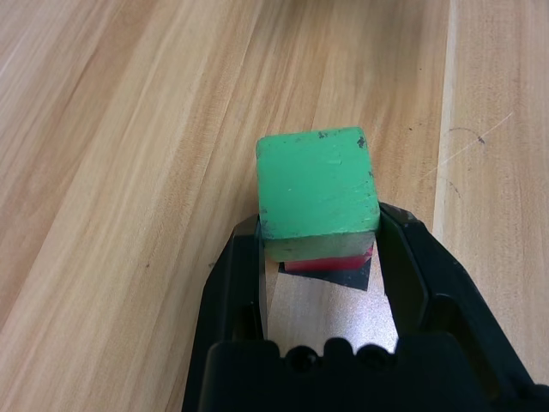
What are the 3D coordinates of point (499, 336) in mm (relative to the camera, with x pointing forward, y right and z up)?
(71, 47, -27)

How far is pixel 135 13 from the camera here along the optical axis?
255 millimetres

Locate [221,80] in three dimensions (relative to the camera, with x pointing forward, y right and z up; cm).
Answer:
(23.3, -3.6, 8.8)

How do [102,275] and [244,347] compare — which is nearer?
[244,347]

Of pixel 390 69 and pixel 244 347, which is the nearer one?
pixel 244 347

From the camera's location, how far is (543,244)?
0.191 m

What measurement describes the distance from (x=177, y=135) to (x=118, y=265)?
0.088 meters

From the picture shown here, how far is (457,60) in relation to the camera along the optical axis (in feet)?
0.766

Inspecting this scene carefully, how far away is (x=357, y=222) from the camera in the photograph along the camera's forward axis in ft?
0.370

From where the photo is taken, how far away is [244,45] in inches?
9.56

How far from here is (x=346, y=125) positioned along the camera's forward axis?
0.219m

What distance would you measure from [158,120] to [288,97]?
8.8 cm

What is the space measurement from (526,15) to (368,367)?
0.300 meters

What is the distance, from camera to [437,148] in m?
0.212

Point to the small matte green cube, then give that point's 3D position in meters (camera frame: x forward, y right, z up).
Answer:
[316, 185], at (0.119, 0.015, 0.008)

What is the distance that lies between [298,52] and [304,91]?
0.109 feet

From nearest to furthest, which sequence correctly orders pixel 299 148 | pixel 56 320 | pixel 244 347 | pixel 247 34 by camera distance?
pixel 244 347 → pixel 299 148 → pixel 56 320 → pixel 247 34

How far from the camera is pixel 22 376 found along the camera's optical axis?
0.570ft
